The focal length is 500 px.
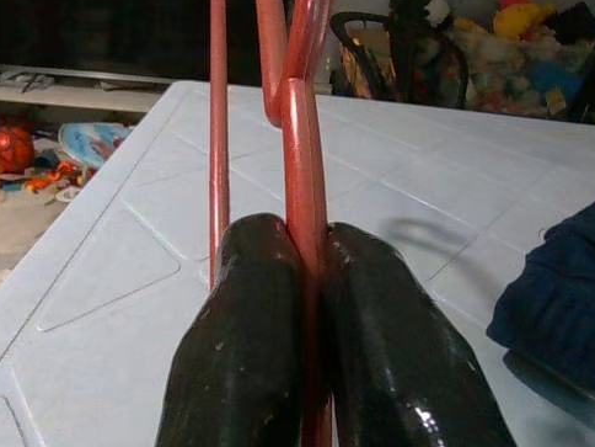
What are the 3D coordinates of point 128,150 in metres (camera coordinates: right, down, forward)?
(-0.168, -0.072, 0.486)

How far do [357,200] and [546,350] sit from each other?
0.763ft

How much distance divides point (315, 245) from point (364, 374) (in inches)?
1.31

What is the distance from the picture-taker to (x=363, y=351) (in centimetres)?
6.4

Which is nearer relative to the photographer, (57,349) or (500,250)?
(57,349)

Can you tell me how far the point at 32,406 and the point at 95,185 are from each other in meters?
0.23

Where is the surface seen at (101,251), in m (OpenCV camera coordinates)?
(-0.129, 0.018, 0.323)

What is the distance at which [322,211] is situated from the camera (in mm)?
95

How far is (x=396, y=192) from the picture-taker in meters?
0.47

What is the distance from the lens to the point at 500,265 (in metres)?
0.38

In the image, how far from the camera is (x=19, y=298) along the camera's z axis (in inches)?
10.74

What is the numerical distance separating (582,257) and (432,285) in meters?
0.11

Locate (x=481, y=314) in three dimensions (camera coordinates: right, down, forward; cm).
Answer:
(11.5, 5.7, 32.1)

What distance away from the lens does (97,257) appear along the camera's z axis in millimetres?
317

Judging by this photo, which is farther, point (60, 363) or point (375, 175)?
point (375, 175)

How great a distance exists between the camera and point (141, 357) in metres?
0.25

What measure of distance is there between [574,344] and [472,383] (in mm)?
199

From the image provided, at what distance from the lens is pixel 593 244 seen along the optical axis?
9.90 inches

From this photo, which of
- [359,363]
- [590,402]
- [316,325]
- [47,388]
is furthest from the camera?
[590,402]

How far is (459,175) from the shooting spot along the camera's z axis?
0.53 meters

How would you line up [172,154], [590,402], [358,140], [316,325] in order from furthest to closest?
[358,140] → [172,154] → [590,402] → [316,325]

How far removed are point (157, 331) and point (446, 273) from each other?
20.4 cm

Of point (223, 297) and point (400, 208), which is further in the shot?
point (400, 208)
